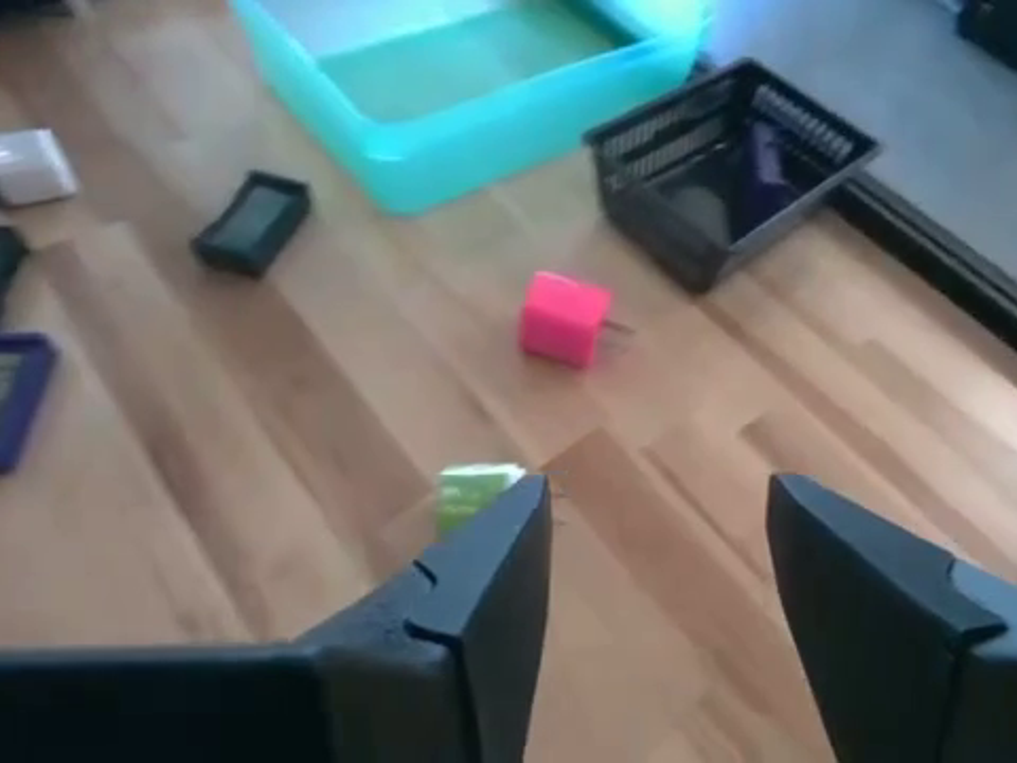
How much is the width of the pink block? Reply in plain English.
3.7 cm wide.
